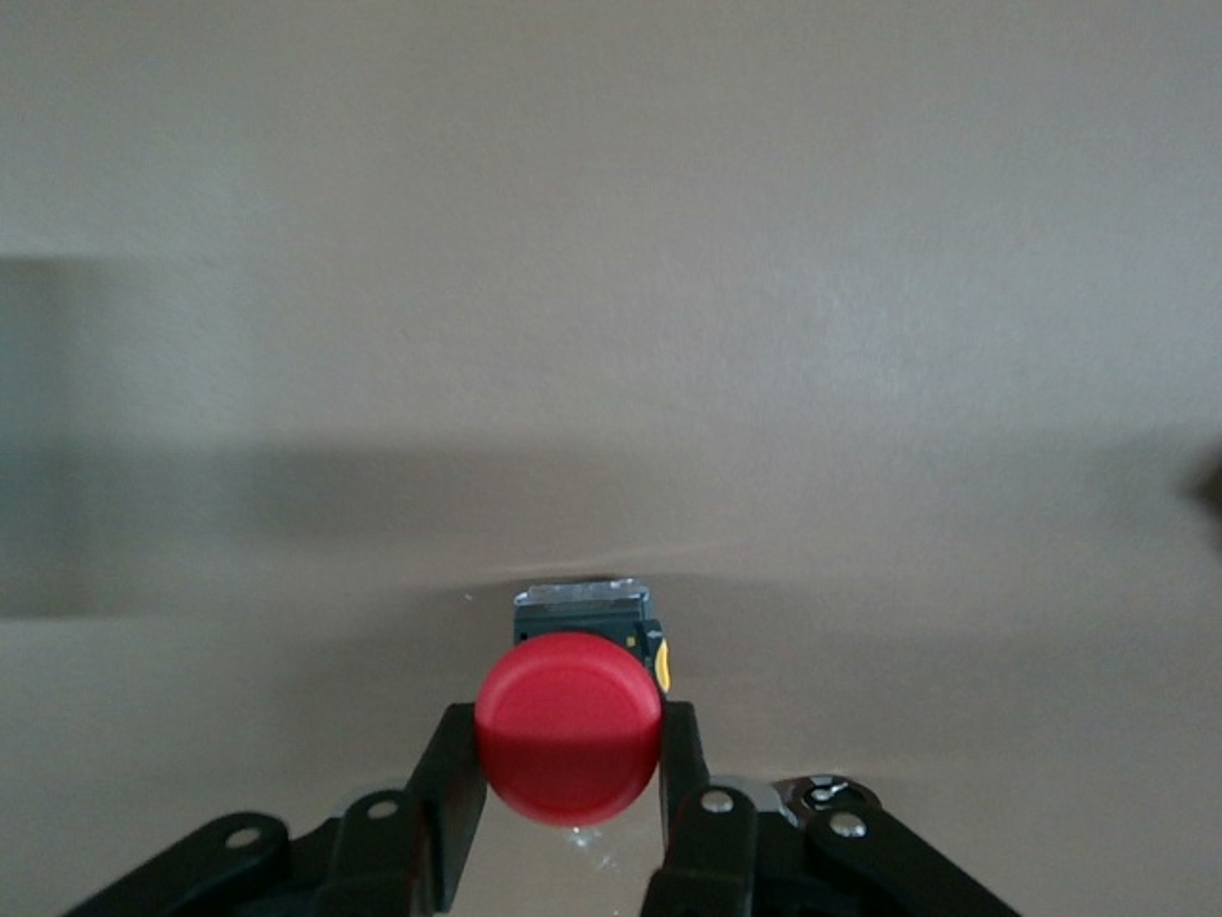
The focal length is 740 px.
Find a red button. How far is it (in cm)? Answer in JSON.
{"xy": [569, 705], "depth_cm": 15.3}
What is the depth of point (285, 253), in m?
0.229
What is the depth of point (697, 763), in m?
0.134
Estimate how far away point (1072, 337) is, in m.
0.241
